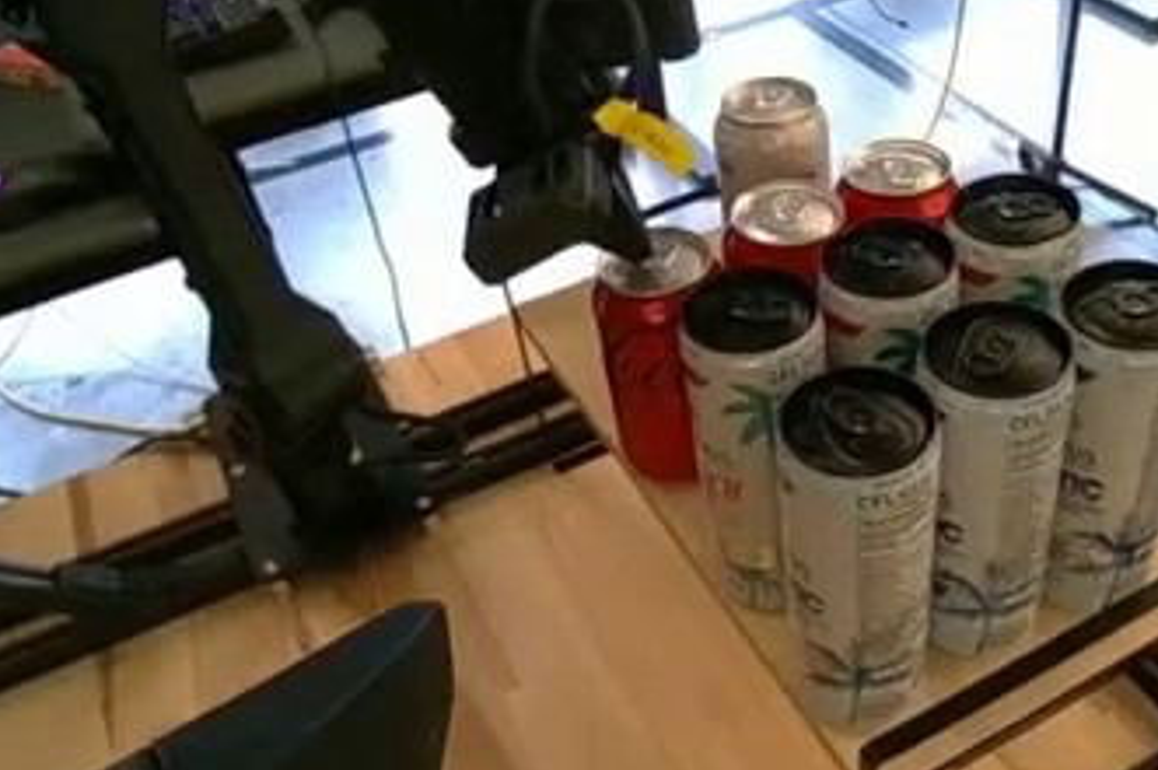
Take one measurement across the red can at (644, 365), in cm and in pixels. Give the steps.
Physical size ≈ 12.4 cm
Opposite edges: (636, 467), (656, 229)
Size in pixels = √((656 − 636)² + (467 − 229)²) = 239 px
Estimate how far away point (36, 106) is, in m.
1.160
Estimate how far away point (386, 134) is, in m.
2.944
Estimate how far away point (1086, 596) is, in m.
0.492
